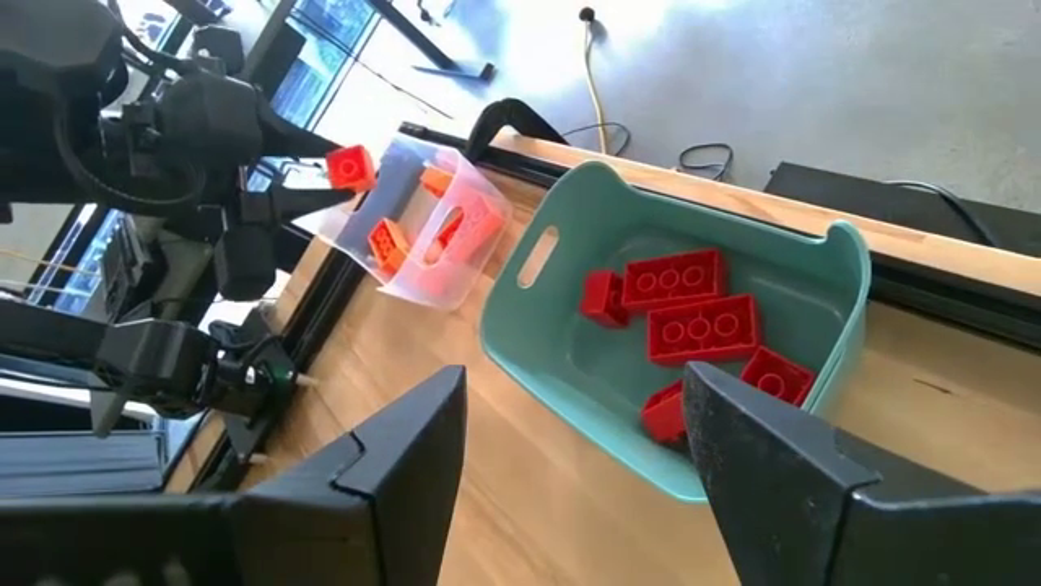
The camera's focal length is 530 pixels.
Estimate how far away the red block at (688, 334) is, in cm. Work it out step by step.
Physical size ≈ 6.6 cm
Edges: (647, 342), (758, 323)
Size in the image = √((758 − 647)² + (342 − 323)²) = 113 px
Distance from the camera = focal length × physical size / size in the image = 530 × 6.6 / 113 = 31.0 cm
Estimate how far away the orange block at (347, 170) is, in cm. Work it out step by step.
Physical size ≈ 3.5 cm
Edges: (328, 174), (371, 165)
Size in the image = √((371 − 328)² + (174 − 165)²) = 44 px
Distance from the camera = focal length × physical size / size in the image = 530 × 3.5 / 44 = 42.2 cm
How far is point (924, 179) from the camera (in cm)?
109.4
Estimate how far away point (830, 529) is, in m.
0.062
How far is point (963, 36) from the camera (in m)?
1.144
